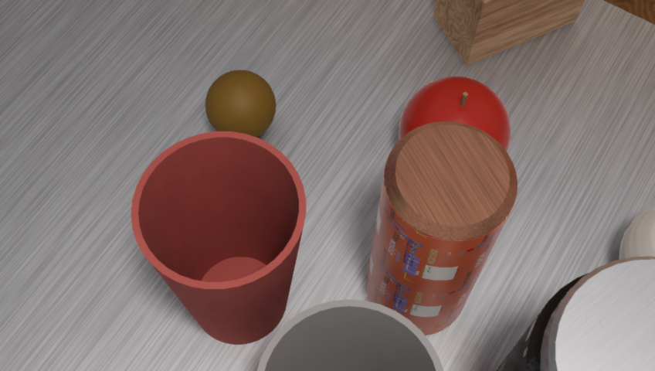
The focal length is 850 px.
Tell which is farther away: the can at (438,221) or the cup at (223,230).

the cup

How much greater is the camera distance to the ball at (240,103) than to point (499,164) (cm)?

approx. 12.4cm

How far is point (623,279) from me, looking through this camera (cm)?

approx. 29.6cm

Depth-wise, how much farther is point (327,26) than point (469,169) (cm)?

approx. 19.6cm

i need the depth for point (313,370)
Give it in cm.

approx. 40.3cm

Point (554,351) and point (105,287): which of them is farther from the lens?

point (105,287)

